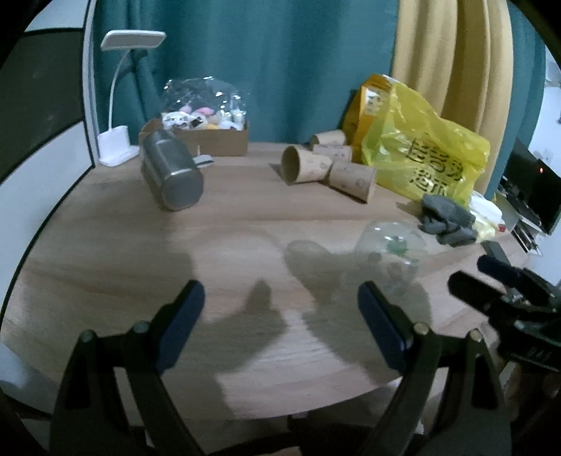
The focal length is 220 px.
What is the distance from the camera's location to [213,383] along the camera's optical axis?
0.137 meters

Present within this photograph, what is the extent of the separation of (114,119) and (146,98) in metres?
0.106

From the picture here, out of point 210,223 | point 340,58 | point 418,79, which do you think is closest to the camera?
point 210,223

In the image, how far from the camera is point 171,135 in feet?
1.028

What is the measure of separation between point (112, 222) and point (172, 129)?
232 mm

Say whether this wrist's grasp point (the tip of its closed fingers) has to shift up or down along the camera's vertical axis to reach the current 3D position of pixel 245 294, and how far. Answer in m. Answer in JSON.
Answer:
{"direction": "down", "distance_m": 0.033}

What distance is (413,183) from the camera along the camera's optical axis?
411 millimetres

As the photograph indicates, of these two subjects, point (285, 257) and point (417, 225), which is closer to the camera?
point (285, 257)

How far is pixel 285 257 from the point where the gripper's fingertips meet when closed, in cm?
12.8

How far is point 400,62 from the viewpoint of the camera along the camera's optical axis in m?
0.434

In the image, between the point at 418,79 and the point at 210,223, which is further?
the point at 418,79

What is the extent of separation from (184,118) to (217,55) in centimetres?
19.1

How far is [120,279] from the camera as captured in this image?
0.190 metres

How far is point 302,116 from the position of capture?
533mm

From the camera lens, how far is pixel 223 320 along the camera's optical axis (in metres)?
0.185

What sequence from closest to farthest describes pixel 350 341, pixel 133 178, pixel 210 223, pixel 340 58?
pixel 350 341
pixel 210 223
pixel 133 178
pixel 340 58

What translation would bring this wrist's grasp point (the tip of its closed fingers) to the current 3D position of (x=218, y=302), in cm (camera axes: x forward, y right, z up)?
(6.8, -6.0, -4.0)

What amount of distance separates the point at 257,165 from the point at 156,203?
22.3cm

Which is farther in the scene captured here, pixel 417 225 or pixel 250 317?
pixel 417 225

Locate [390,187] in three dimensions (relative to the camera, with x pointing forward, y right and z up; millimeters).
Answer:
(442, 254, 91)

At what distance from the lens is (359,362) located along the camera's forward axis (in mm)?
165

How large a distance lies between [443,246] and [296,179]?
11.91 inches

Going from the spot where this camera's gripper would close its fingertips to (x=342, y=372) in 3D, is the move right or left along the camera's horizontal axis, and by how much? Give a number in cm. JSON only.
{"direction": "right", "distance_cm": 5.8}

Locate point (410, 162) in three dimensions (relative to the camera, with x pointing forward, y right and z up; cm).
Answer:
(41.1, 30.0, 14.9)

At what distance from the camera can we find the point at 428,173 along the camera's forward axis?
1.292 ft

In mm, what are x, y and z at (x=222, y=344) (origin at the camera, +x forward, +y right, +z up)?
(167, -50, -104)

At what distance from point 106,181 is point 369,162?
0.578 metres
